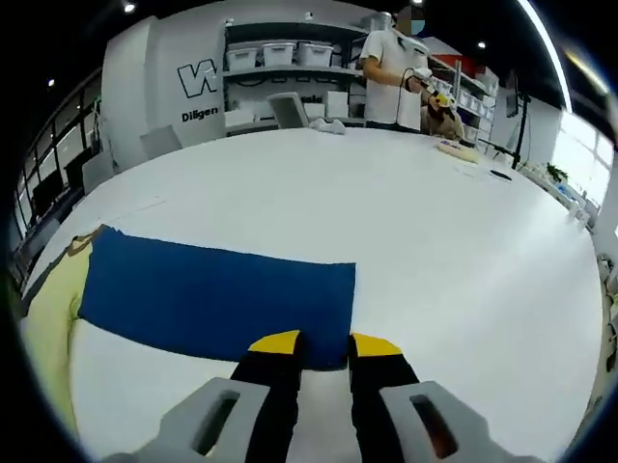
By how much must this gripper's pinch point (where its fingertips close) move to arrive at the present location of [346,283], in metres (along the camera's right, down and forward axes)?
(0.008, -0.023, 0.028)

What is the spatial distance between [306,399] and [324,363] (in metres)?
0.026

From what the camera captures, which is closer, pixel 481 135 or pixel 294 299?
pixel 294 299

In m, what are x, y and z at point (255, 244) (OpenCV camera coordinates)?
(-0.064, 0.003, 0.194)

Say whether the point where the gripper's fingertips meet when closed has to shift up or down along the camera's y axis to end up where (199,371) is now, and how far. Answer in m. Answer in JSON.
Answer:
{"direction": "down", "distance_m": 0.028}

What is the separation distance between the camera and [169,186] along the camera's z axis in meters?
0.333

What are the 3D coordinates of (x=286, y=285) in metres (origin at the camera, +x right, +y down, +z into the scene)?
(-0.027, 0.034, 0.154)

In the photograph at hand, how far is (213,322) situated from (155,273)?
3.84 inches

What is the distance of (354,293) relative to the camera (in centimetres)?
15.0

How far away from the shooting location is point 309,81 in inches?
75.95

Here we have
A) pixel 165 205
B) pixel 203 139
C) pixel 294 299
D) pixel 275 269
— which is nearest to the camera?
pixel 294 299

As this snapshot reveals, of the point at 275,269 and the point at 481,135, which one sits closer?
the point at 275,269

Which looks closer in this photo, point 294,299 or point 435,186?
point 294,299

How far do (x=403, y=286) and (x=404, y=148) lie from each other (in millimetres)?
591

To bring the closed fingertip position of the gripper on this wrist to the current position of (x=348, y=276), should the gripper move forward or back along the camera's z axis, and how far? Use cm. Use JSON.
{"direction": "forward", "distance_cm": 3.4}

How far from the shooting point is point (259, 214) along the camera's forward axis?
237 millimetres

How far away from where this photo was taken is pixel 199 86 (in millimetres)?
1501

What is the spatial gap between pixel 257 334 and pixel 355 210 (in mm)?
181

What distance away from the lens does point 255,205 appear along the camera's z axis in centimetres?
25.5

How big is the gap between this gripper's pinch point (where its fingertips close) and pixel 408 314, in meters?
0.053

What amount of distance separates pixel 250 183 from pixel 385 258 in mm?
246

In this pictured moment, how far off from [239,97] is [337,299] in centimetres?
255.3

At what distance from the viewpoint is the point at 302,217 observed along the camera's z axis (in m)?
0.232

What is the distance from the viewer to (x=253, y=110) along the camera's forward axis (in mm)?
1626

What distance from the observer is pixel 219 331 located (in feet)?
0.391

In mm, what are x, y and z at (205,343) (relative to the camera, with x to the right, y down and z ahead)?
(-78, 69, 110)

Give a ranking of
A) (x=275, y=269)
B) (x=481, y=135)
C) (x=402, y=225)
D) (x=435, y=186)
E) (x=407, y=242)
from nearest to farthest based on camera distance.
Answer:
(x=275, y=269)
(x=407, y=242)
(x=402, y=225)
(x=435, y=186)
(x=481, y=135)
